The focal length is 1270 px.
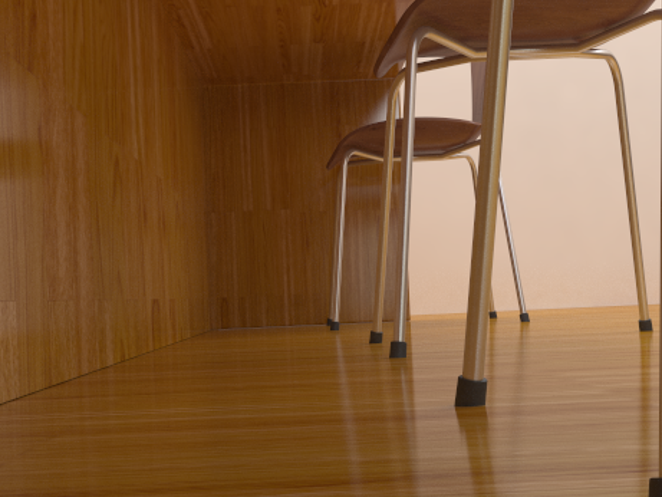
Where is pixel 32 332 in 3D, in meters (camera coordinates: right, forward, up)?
(-0.23, 0.99, -0.07)

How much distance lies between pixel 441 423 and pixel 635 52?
3.25 m

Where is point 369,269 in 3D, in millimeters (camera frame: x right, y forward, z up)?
(88, 2896, -48)

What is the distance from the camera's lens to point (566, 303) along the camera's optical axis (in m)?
3.67

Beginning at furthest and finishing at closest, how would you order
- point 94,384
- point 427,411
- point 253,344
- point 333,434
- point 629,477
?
1. point 253,344
2. point 94,384
3. point 427,411
4. point 333,434
5. point 629,477

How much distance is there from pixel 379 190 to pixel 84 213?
169 cm

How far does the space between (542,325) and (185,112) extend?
0.81 meters

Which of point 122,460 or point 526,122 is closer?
point 122,460

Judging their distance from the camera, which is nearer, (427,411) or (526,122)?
(427,411)

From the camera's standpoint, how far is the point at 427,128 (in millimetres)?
2445

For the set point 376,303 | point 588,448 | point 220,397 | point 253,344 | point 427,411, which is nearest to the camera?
point 588,448

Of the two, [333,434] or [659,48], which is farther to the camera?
[659,48]

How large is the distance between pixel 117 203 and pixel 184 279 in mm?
798

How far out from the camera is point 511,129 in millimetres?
3686

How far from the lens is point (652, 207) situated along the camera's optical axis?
3.69 meters

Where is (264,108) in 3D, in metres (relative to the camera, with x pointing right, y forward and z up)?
(-0.15, 2.91, 0.32)

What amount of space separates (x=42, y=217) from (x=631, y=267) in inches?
112

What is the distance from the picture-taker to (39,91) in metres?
1.07

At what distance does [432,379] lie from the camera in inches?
37.0

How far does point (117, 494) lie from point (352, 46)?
2158 mm

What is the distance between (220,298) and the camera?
289 cm

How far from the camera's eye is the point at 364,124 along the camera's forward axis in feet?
9.55

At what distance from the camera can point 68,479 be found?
48cm
